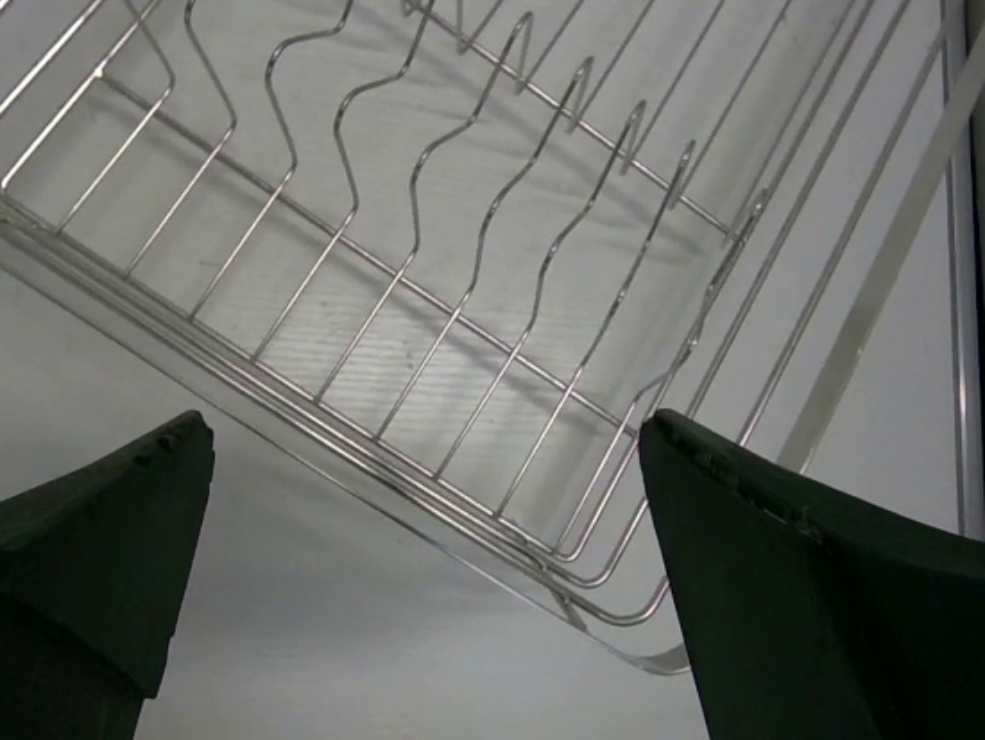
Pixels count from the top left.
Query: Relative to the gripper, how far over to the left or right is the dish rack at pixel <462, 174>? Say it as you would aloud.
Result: Right: two centimetres.
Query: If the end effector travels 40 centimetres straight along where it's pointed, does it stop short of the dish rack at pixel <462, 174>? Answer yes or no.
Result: No.
